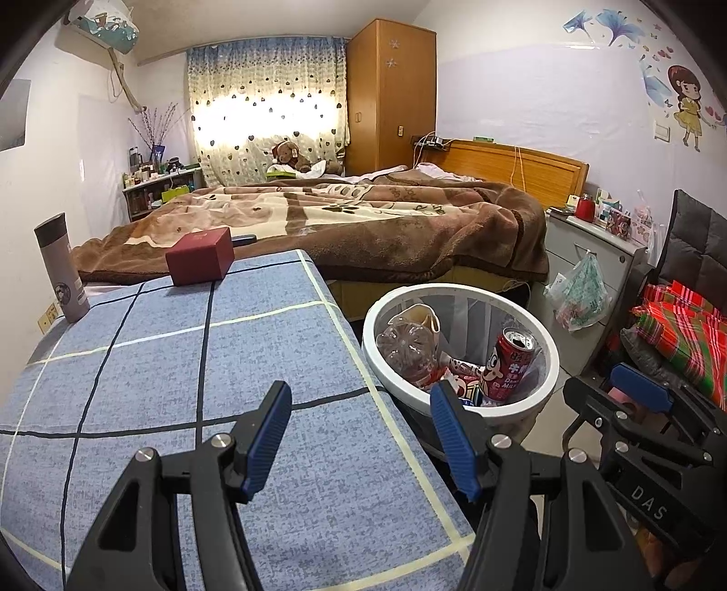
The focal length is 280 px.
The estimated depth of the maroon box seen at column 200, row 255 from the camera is 38.5 cm.
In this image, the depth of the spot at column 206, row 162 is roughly 197.1 cm.
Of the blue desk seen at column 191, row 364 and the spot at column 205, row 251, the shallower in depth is the blue desk seen at column 191, row 364.
